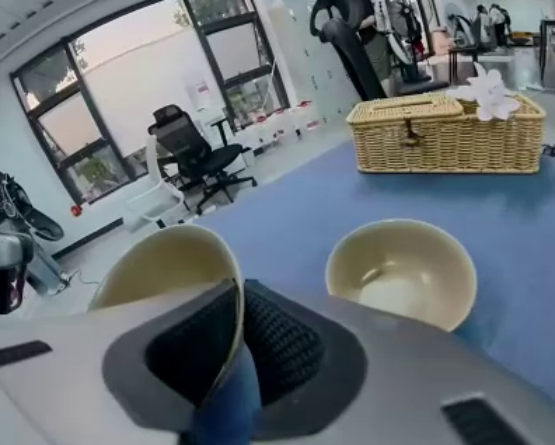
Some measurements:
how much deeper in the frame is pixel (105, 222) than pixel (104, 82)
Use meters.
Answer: About 0.66 meters.
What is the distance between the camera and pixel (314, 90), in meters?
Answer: 2.44 meters from the camera.
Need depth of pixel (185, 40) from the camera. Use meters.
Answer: Close to 1.98 meters.
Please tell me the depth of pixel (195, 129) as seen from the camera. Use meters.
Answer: Close to 2.05 meters.
